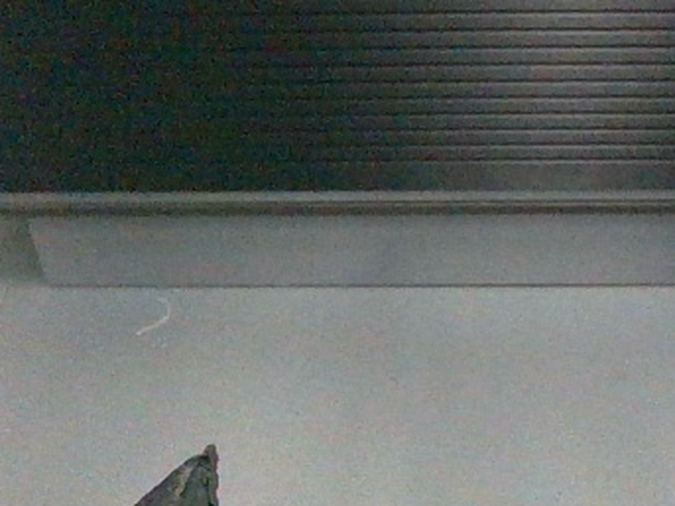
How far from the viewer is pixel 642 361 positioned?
40.84 inches

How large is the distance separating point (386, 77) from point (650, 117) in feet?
1.179

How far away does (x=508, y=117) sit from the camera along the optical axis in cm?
106.4

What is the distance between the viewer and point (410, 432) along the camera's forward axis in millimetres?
961

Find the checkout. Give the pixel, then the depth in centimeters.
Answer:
[406, 2], 101.8 centimeters

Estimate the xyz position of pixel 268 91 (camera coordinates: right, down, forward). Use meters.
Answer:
(-0.088, -0.216, 1.100)

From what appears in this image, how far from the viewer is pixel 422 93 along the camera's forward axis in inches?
42.09

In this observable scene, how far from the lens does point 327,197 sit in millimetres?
1159

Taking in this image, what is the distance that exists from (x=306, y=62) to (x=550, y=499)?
635 mm

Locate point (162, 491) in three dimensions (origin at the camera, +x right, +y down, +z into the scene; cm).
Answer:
(-2.0, 2.8, 9.4)

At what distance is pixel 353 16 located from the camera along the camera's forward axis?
103.4cm

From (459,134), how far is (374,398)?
37.7cm

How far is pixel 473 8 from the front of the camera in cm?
100.8

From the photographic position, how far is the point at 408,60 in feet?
3.450
